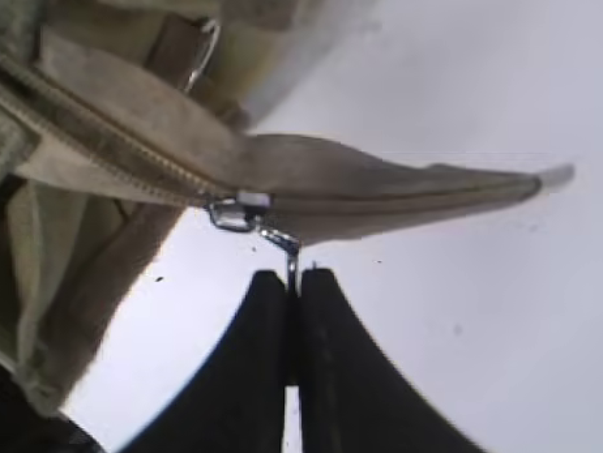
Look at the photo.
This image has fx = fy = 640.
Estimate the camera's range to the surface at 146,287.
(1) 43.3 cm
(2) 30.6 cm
2
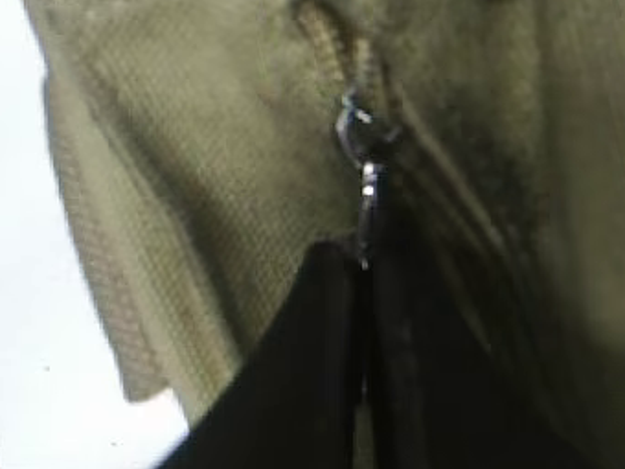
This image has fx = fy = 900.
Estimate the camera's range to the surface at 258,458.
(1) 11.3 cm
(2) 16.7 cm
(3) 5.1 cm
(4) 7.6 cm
4
